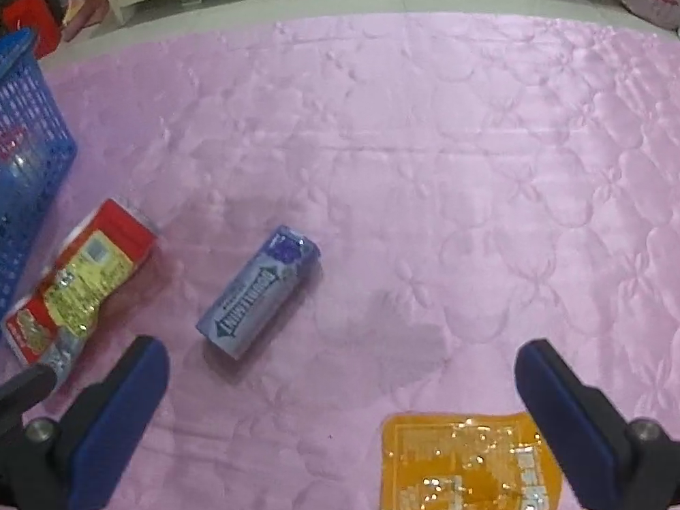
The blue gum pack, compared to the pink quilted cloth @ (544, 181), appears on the left side in the image.
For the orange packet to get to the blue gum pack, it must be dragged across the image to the left.
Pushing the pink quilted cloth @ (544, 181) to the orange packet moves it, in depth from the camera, closer
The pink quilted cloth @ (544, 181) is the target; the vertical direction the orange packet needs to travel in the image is up.
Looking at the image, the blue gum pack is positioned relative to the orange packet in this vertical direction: up.
